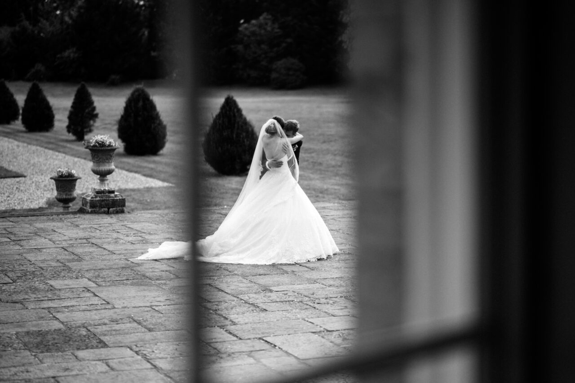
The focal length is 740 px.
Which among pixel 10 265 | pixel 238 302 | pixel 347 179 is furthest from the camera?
pixel 347 179

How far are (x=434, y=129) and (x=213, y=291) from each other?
15.5 ft

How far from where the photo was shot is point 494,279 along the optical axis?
94.5 inches

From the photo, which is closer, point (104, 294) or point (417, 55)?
point (417, 55)

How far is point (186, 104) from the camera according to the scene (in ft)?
5.47

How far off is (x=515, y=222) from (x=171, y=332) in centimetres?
373

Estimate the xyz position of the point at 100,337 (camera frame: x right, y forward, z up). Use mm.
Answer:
(-1375, 5445, -1074)

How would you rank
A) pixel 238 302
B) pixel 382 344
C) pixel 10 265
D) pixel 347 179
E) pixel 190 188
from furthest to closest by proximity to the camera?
pixel 347 179, pixel 10 265, pixel 238 302, pixel 382 344, pixel 190 188

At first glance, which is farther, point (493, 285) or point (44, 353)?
point (44, 353)

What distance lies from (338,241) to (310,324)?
3.70 m

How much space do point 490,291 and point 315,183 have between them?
12734 mm

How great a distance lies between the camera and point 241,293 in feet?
22.2

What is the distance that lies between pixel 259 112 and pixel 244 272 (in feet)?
79.3

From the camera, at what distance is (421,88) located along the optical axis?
235 centimetres

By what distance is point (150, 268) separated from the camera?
7.88 m

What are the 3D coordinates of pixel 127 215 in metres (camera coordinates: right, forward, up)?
(-2.45, 11.29, -0.37)

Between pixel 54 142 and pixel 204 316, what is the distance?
2162 cm

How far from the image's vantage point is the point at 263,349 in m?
5.14

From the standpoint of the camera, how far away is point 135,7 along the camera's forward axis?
35.5 meters

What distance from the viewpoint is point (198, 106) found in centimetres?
167

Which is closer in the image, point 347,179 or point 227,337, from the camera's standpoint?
point 227,337

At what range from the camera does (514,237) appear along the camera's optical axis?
237 cm

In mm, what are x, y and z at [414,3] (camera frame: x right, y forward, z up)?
(398, 2309, 586)
